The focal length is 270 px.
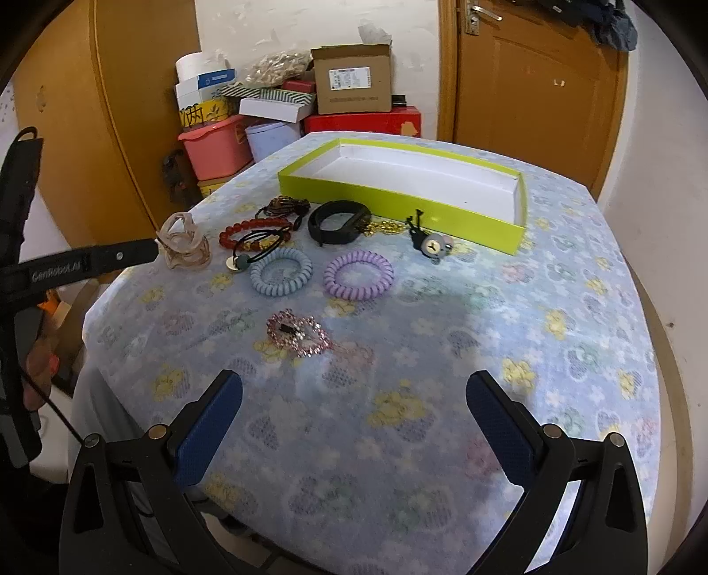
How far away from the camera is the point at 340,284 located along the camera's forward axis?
212 millimetres

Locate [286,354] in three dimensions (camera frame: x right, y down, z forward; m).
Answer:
(-0.044, 0.038, 0.174)

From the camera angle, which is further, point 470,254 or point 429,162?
point 429,162

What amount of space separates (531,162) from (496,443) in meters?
1.245

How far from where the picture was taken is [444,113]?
822mm

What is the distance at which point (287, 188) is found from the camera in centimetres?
30.2

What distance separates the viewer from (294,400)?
15.2 centimetres

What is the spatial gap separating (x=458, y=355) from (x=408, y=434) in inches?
2.42

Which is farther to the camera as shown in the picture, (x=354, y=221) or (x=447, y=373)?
(x=354, y=221)

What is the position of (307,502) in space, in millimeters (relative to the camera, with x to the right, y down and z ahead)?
(-24, 107, 111)

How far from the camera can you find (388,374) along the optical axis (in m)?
0.161

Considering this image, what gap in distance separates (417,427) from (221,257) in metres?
0.231

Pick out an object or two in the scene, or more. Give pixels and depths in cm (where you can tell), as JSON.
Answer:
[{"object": "lime-green tray", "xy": [389, 197], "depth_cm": 25.0}, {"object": "red bead bracelet", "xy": [248, 230]}, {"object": "cord", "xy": [431, 246]}, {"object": "table", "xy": [553, 310], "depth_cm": 18.0}, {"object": "blue coil tie", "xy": [281, 270]}, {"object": "purple coil tie", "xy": [358, 274]}]

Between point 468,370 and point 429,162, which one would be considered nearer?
point 468,370

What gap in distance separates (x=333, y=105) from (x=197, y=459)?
96.1 cm

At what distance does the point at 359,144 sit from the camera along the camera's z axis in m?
0.368

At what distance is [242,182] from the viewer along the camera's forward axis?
0.371 m

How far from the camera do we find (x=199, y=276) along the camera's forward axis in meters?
0.233
